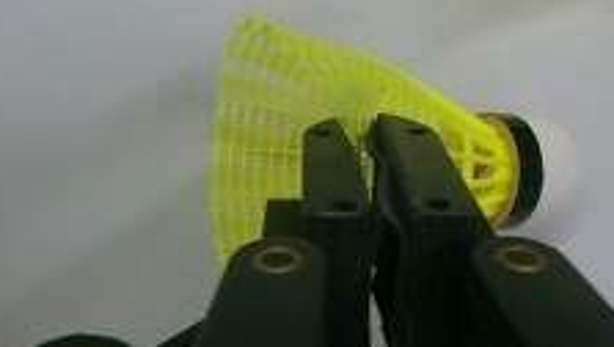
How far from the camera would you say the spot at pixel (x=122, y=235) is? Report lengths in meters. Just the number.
0.139

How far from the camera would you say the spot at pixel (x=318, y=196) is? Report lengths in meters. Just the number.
0.091

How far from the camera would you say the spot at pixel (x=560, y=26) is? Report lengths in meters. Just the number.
0.166

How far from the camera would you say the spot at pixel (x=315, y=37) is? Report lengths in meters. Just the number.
0.158

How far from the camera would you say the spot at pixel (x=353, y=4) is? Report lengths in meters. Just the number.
0.162

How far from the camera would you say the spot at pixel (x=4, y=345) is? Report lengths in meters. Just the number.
0.130

